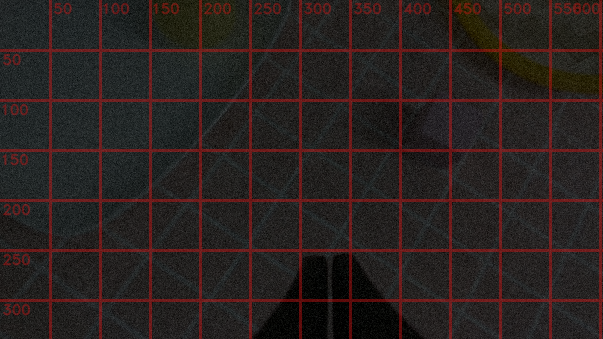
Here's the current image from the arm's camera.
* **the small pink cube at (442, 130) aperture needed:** 44 mm
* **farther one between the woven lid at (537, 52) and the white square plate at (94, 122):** the woven lid
